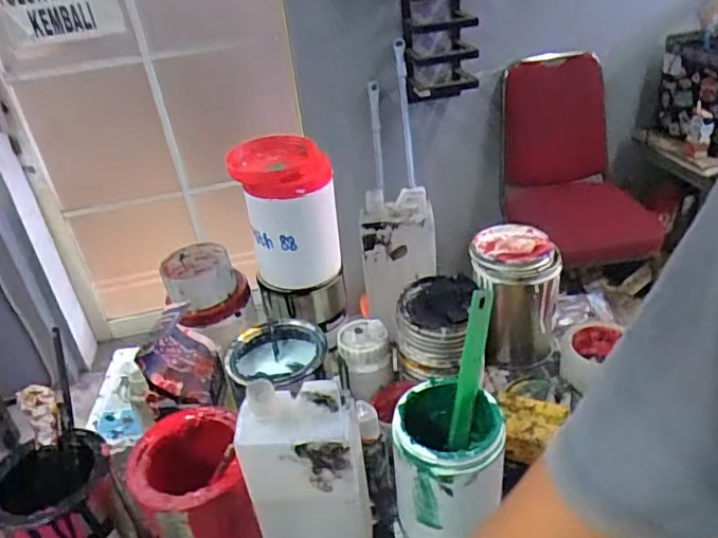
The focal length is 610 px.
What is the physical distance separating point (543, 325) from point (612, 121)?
147.5 cm

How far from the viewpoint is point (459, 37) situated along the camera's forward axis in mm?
1864

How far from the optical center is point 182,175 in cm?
212.2

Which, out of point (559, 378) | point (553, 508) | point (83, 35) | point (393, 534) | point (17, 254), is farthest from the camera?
point (17, 254)

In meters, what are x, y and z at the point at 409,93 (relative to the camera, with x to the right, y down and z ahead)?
(0.162, -0.565, 1.959)

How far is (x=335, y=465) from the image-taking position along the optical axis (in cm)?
48.3

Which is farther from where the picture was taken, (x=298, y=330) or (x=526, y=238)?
(x=526, y=238)

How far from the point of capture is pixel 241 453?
0.48 m

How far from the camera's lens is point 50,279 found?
6.724 ft

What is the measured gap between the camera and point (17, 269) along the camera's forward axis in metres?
1.91

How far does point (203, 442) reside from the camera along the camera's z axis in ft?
1.93

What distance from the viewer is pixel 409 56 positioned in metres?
1.89

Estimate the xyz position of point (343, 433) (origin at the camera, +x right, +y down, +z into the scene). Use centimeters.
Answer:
(-1.2, 13.0, 47.8)

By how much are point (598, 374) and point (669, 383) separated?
524 millimetres

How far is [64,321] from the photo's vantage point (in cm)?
211.5

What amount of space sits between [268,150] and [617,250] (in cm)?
175.4

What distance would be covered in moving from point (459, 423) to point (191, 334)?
30.7 centimetres

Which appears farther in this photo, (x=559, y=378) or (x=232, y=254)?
(x=232, y=254)

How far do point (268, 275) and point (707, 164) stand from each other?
172.0 centimetres

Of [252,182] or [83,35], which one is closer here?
[252,182]

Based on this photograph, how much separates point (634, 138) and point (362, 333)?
1727 millimetres

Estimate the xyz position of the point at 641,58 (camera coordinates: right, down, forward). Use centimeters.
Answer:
(92.8, -69.1, 199.8)

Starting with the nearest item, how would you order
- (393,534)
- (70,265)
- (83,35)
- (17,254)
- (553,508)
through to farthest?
(553,508) → (393,534) → (83,35) → (17,254) → (70,265)
